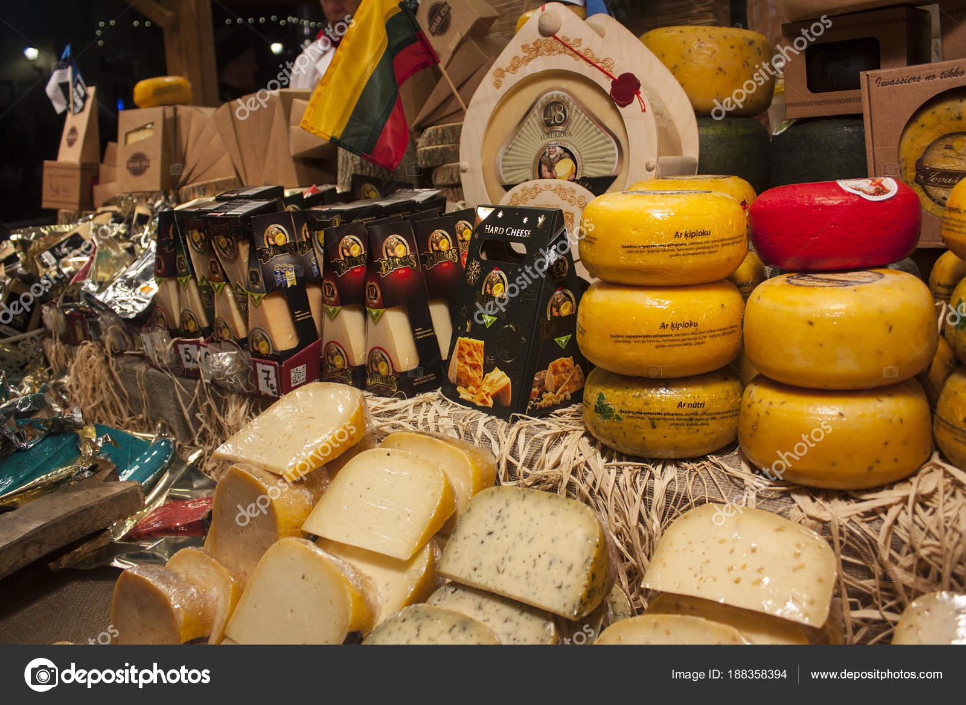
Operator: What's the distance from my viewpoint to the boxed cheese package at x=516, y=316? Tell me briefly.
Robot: Approximately 95.9 centimetres.
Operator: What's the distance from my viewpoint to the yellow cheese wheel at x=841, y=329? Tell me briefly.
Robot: Approximately 71.0 centimetres.
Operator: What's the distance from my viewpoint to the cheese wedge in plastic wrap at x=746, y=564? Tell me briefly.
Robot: Approximately 67.0 centimetres.
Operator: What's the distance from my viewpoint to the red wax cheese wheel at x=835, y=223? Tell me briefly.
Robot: Approximately 74.3 centimetres.
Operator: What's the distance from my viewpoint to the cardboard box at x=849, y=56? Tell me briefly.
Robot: Approximately 105.4 centimetres.
